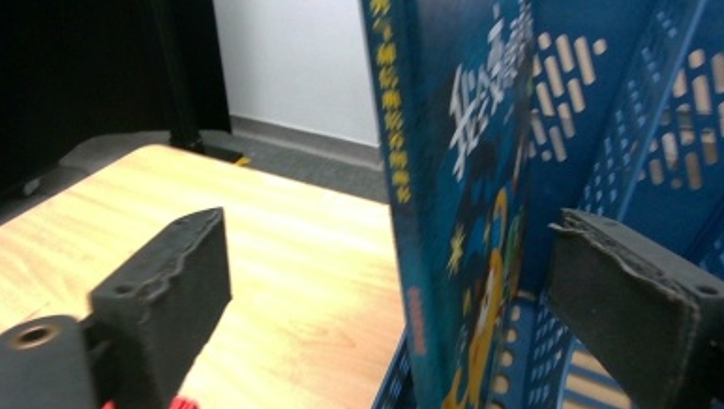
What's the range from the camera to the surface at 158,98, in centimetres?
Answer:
160.0
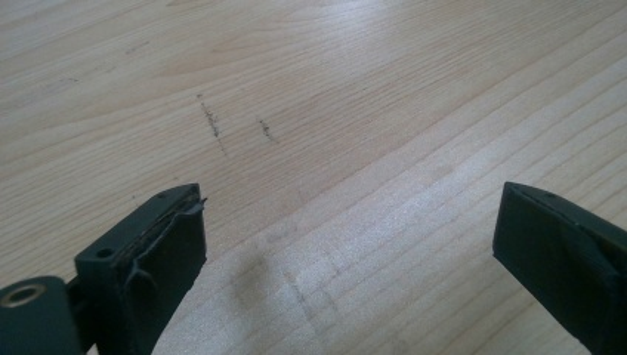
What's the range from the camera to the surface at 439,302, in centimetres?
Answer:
11.0
